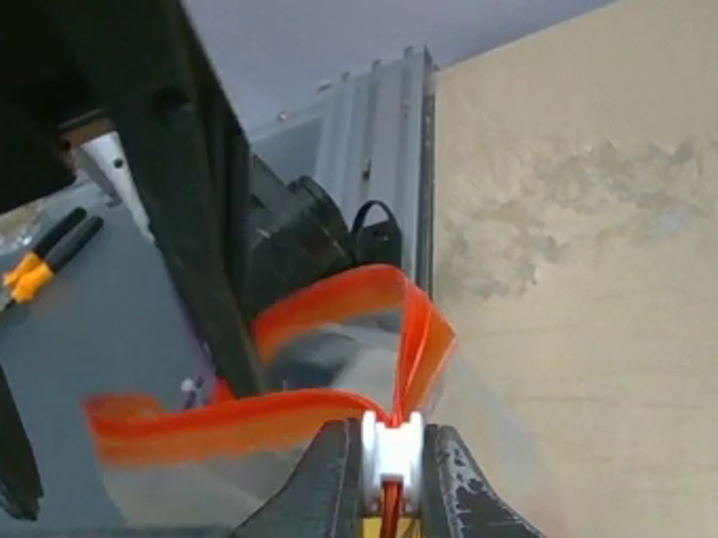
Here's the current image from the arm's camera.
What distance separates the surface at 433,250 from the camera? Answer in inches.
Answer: Close to 23.5 in.
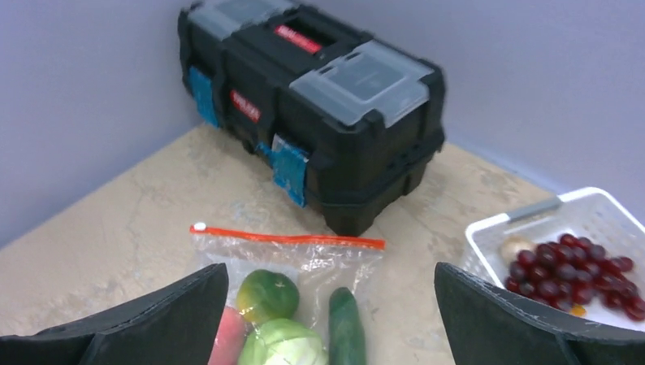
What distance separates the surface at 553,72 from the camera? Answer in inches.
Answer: Close to 18.3 in.
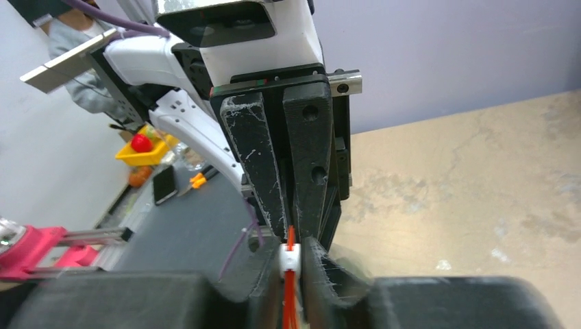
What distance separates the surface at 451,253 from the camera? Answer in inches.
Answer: Close to 16.3 in.
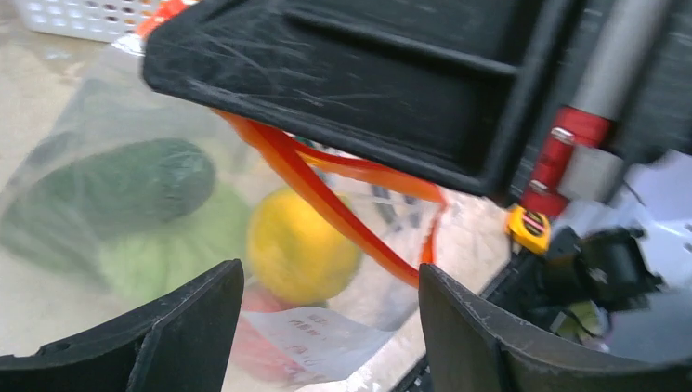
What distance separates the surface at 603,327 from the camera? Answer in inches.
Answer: Close to 20.3 in.
